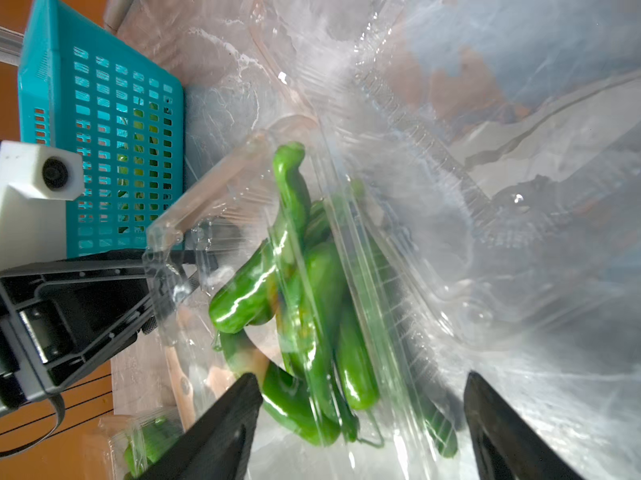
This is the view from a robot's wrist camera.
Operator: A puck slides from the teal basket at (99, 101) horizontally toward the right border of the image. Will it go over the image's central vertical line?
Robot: Yes.
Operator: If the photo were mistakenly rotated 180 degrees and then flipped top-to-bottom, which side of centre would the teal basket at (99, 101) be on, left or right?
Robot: Right.
